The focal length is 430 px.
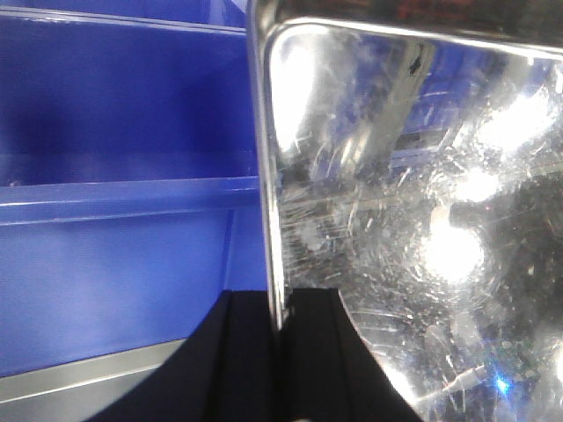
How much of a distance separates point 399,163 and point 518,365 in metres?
0.105

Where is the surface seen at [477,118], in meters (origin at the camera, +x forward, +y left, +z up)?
(0.184, -0.087, 0.031)

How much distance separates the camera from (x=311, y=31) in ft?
0.476

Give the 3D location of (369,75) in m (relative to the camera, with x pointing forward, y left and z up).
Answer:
(0.155, -0.035, 0.042)

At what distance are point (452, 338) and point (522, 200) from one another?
0.070m

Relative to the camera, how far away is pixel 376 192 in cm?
16.1

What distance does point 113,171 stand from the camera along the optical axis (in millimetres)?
547

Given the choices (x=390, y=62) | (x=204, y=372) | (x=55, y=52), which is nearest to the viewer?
(x=204, y=372)

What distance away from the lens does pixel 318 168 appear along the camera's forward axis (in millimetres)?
150

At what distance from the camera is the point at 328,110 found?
0.149m

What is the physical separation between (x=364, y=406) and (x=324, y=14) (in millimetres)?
121

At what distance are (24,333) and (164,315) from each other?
10.2 cm

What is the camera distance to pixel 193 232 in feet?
1.037

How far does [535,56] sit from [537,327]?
4.65 inches

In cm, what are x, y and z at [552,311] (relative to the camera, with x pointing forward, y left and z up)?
(19.6, -12.7, -5.4)

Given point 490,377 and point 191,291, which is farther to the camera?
point 191,291

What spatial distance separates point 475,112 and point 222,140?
459 mm

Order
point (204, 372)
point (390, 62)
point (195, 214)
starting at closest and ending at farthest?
point (204, 372), point (390, 62), point (195, 214)

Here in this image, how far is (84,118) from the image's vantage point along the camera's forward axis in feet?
1.737

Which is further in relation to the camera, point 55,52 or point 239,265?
point 55,52

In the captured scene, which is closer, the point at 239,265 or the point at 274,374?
the point at 274,374

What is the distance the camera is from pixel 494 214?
0.186 meters

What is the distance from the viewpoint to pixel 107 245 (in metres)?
0.298
